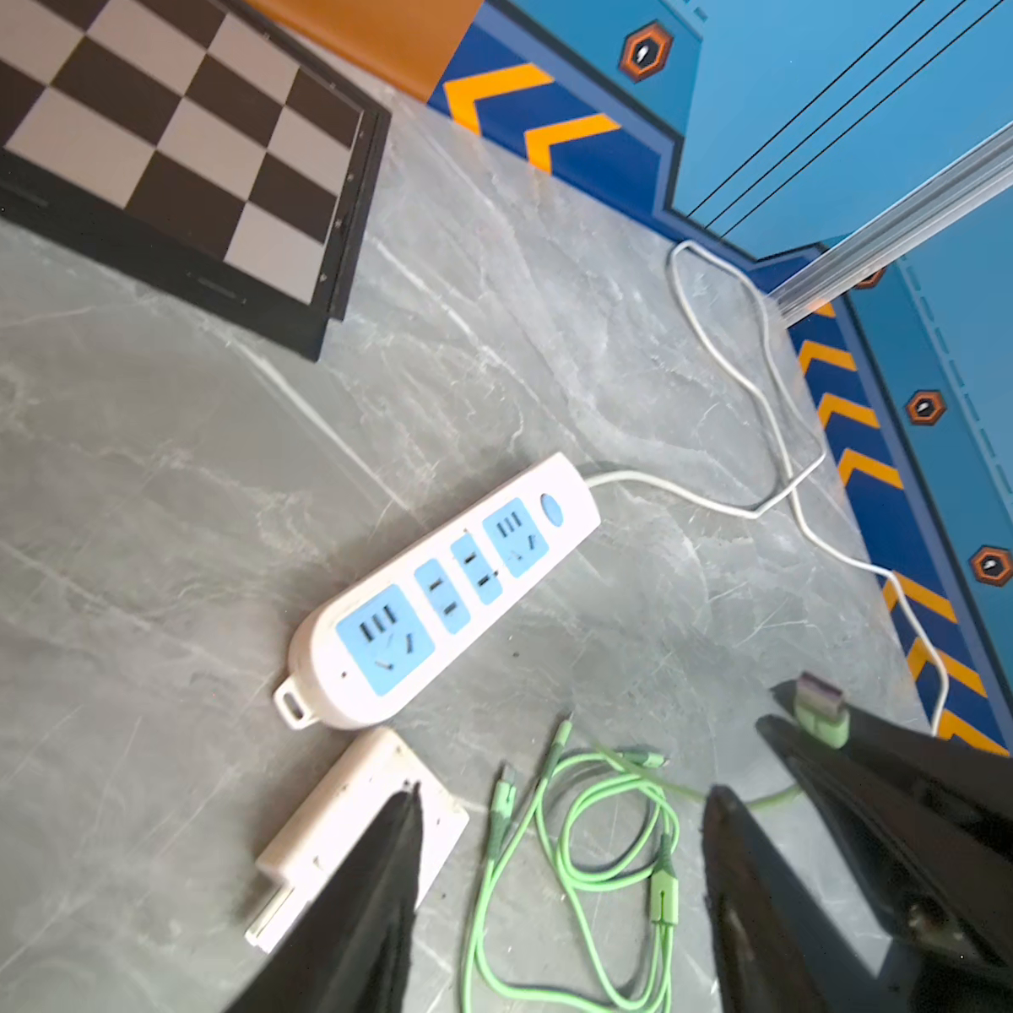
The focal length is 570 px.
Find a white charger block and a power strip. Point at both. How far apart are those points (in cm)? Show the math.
White charger block: at (376, 768), depth ~ 21.9 cm
Power strip: at (382, 638), depth ~ 23.9 cm
Offset in the image plane ~ 4.2 cm
Depth offset = 23.9 - 21.9 = 2.0 cm
Straight-line distance = sqrt(offset in the image plane**2 + depth offset**2) = sqrt(4.2**2 + 2.0**2) = 4.7 cm
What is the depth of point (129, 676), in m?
0.204
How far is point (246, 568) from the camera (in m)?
0.241
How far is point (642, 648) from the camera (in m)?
0.387
